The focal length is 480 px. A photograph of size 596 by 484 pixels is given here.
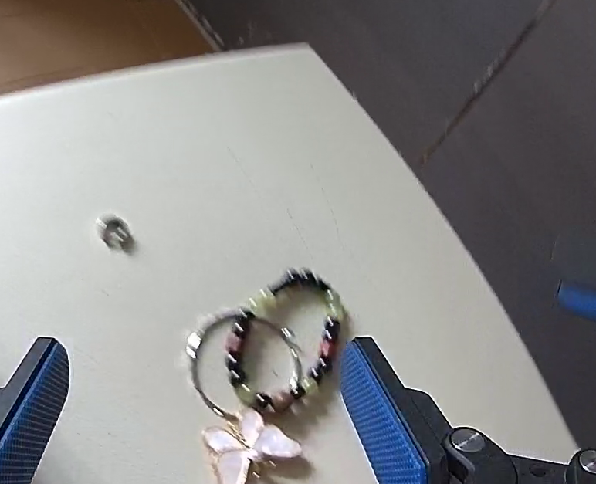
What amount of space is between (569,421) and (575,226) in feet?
0.98

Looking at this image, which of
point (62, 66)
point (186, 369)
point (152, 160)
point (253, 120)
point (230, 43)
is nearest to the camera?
point (186, 369)

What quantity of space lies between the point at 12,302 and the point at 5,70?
2.619 ft

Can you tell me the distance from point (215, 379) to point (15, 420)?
126 mm

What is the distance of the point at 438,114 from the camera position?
2.145 ft

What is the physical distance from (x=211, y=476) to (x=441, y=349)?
5.53 inches

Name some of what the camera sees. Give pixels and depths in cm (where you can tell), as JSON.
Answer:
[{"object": "white table", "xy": [59, 161], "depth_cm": 21.3}, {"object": "butterfly pendant", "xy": [250, 447], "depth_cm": 18.5}, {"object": "small ring", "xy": [113, 232]}, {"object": "beaded bracelet", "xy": [295, 346]}]

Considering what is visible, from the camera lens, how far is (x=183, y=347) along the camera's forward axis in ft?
0.64

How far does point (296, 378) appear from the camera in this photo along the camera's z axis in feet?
0.69

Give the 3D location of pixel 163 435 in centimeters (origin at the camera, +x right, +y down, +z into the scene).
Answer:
(-5.1, 7.8, 17.4)

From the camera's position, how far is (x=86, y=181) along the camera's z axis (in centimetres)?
21.5

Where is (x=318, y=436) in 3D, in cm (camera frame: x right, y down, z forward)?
(1.2, 8.6, 20.1)

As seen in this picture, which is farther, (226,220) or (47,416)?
(226,220)

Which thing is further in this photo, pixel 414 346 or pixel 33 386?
pixel 414 346

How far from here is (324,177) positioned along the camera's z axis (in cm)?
27.8

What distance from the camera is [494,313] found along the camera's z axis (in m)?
0.28

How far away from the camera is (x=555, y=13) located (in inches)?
18.36

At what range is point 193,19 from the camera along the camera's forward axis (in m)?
1.02
